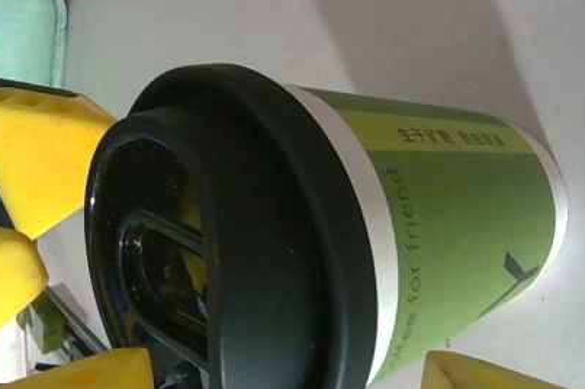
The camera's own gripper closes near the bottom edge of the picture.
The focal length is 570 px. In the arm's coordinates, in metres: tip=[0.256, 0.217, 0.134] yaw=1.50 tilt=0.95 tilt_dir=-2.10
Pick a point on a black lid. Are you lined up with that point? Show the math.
Black lid: pixel (260, 354)
Where the gripper would land, going straight down: (353, 354)
Gap right in the picture ≈ -0.007 m
Gap up in the picture ≈ 0.001 m
Picture right, in the arm's axes = (cos(yaw), sin(yaw)) = (cos(1.50), sin(1.50)) = (0.071, 0.997)
Picture up, in the arm's axes = (-sin(yaw), cos(yaw)) = (-0.997, 0.071)
Move = gap right · picture right + gap up · picture up = -0.007 · (0.071, 0.997) + 0.001 · (-0.997, 0.071) = (-0.001, -0.007) m
Goal = tip + move = (0.256, 0.217) + (-0.001, -0.007) = (0.255, 0.210) m
Distance to move = √((-0.001)² + (-0.007)²) = 0.007 m
Lined up (within 0.02 m)? 0.007 < 0.02, so yes
